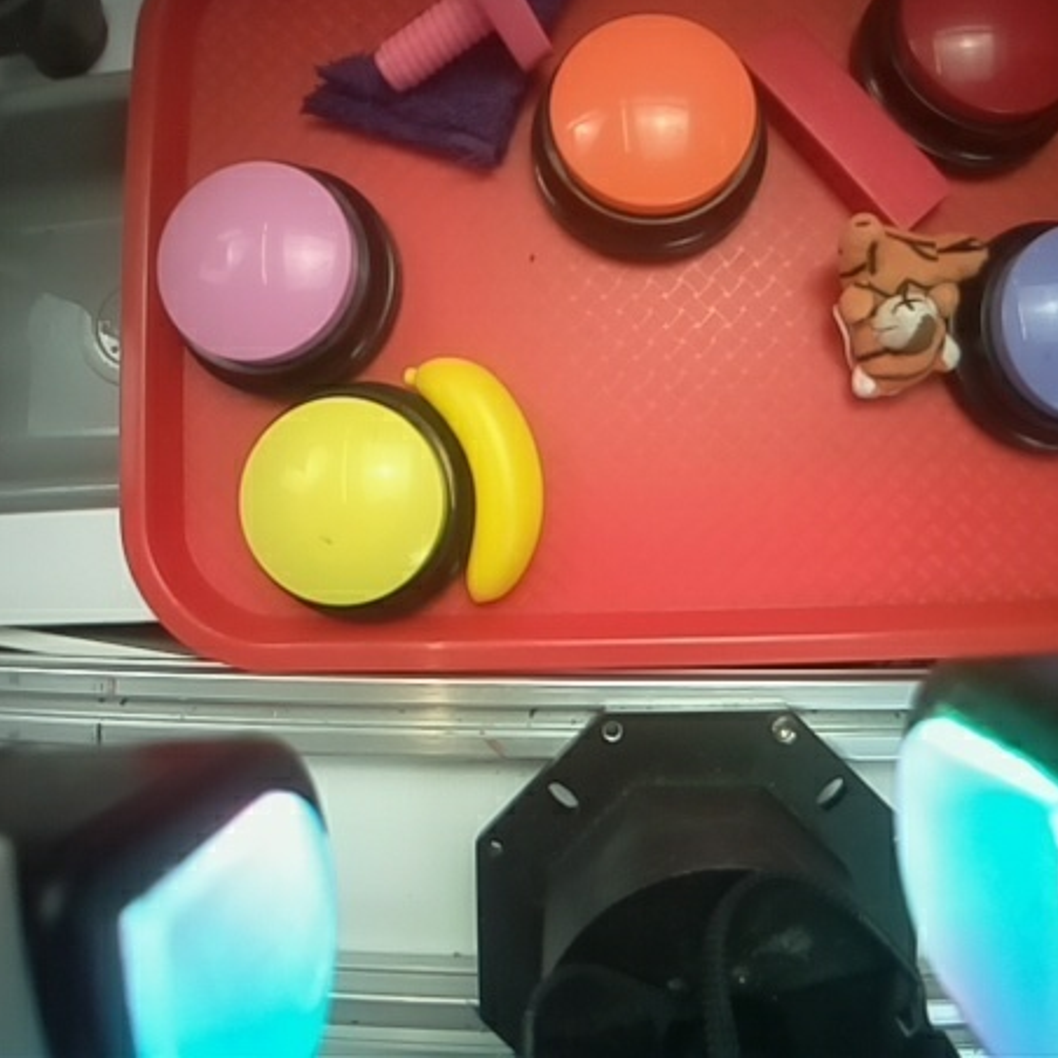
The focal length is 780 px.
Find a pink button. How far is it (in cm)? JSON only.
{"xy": [265, 265], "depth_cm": 26.1}
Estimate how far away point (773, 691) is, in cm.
28.0
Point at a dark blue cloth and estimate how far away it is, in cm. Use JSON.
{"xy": [438, 90], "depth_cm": 28.0}
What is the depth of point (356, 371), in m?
0.286
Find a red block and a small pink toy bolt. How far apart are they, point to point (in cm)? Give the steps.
Red block: at (848, 129), depth: about 28.0 cm
Small pink toy bolt: at (457, 19), depth: about 26.0 cm
Offset in the image plane: about 14.4 cm
Depth offset = 28.0 - 26.0 = 2.0 cm
Total distance = sqrt(offset in the image plane^2 + depth offset^2) = sqrt(14.4^2 + 2.0^2) = 14.5 cm
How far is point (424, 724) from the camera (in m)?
0.288
